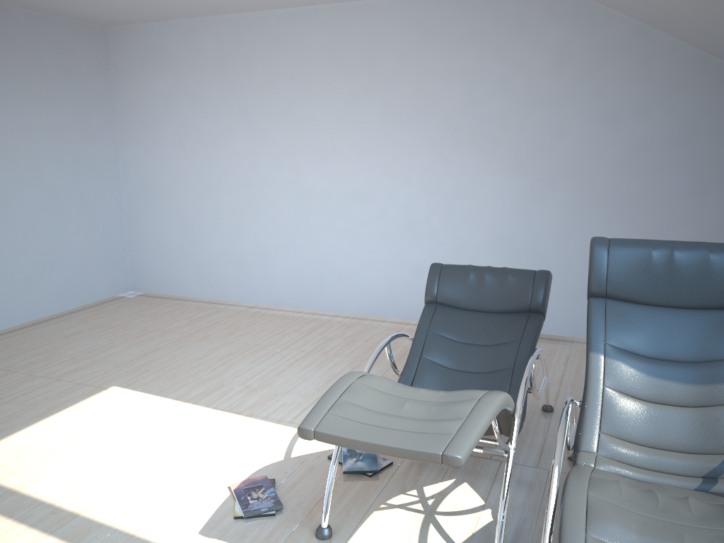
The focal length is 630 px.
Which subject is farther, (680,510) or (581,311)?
(581,311)

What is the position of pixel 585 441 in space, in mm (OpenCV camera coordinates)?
(948, 720, 2655)

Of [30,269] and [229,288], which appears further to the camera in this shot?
[229,288]

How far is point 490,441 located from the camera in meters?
2.77

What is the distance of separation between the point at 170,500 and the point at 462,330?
1.81m

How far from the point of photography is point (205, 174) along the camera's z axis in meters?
6.56

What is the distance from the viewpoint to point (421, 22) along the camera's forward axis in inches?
213

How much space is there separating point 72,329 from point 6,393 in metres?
1.55

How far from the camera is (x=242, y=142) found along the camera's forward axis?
6318 millimetres

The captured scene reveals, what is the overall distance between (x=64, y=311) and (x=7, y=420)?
2.62 metres

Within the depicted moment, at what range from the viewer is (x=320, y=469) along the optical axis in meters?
3.35

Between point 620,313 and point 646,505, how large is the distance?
3.34ft

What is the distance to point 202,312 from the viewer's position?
6.46m

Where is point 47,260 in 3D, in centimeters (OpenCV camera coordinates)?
(-310, -11, 618)

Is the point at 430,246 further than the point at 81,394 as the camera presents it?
Yes

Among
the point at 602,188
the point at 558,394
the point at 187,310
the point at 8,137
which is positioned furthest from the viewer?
the point at 187,310

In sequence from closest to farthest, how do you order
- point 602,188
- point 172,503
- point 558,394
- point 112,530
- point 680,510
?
1. point 680,510
2. point 112,530
3. point 172,503
4. point 558,394
5. point 602,188

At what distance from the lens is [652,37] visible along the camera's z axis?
4.76m

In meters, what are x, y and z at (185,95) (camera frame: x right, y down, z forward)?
(-1.82, -1.82, 6.47)

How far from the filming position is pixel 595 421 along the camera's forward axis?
269cm

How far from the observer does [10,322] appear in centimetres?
585

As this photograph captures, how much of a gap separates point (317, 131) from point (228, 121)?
1.01 metres

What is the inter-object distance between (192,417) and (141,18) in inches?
168
